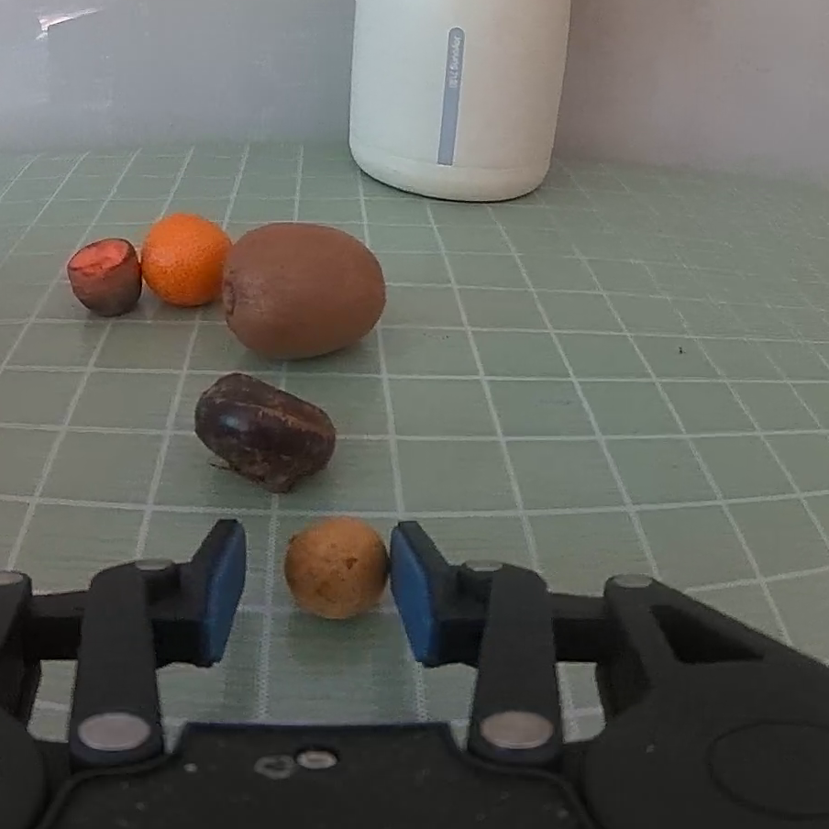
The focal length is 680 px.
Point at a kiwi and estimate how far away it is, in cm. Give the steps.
Pixel: (300, 287)
Edges: (223, 291), (385, 291)
Size in the image = 385 - 223 = 162 px
Actual size ≈ 5.9 cm
Depth = focal length × actual size / size in the image = 680 × 5.9 / 162 = 24.8 cm
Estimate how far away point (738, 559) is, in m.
0.18
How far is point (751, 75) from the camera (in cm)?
43.1
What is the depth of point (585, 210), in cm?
38.6
